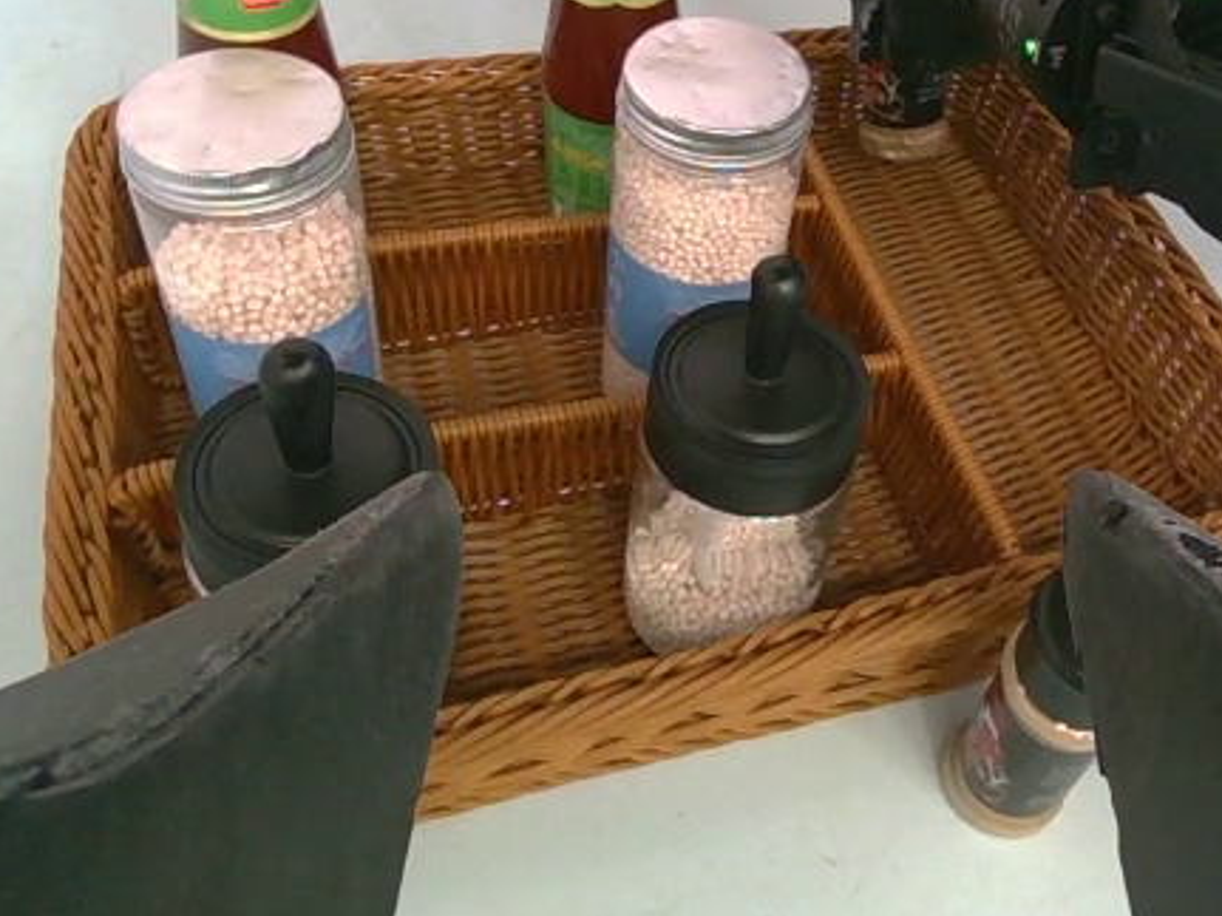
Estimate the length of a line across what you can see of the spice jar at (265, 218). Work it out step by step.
Physical size ~ 5.6 cm
Endpoints: (145, 243), (359, 199)
Size in pixels = sqrt((359 - 145)**2 + (243 - 199)**2) = 218 px
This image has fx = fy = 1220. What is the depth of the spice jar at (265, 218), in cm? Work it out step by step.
Depth = focal length * physical size / size in pixels = 1220 * 5.6 / 218 = 31.3 cm
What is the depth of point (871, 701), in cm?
40.1
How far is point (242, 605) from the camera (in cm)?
10.0
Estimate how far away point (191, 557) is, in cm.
28.6
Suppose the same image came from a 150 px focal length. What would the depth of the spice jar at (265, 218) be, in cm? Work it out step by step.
Depth = focal length * physical size / size in pixels = 150 * 5.6 / 218 = 3.9 cm
